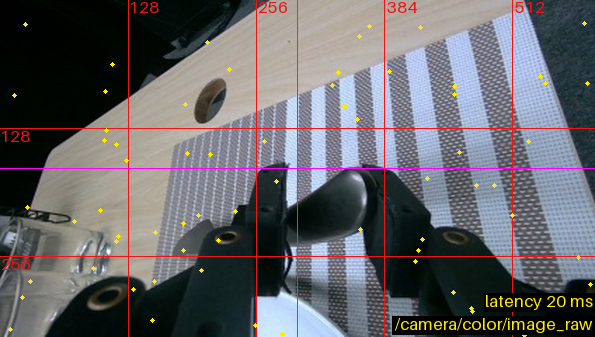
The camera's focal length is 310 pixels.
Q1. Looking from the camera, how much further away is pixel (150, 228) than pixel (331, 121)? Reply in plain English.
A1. Taking pixel (331, 121) as the reference, pixel (150, 228) is farther away by 100 millimetres.

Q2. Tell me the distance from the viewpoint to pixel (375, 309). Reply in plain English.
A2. Pixel (375, 309) is at a depth of 151 millimetres.

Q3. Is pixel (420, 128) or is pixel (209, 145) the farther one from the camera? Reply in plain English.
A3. Measured from the camera, the farther of pixel (420, 128) and pixel (209, 145) is pixel (209, 145).

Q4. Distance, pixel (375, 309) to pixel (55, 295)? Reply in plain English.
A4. The actual distance between pixel (375, 309) and pixel (55, 295) is close to 258 millimetres.

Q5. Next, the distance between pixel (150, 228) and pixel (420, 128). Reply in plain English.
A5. The straight-line distance between pixel (150, 228) and pixel (420, 128) is 266 millimetres.

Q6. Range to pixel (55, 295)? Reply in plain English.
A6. The scene depth at pixel (55, 295) is 248 millimetres.

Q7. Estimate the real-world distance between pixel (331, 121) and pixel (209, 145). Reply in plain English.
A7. From pixel (331, 121) to pixel (209, 145) it is 131 millimetres.

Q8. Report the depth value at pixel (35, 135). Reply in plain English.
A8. Along the camera's viewing axis, pixel (35, 135) is 1192 millimetres out.

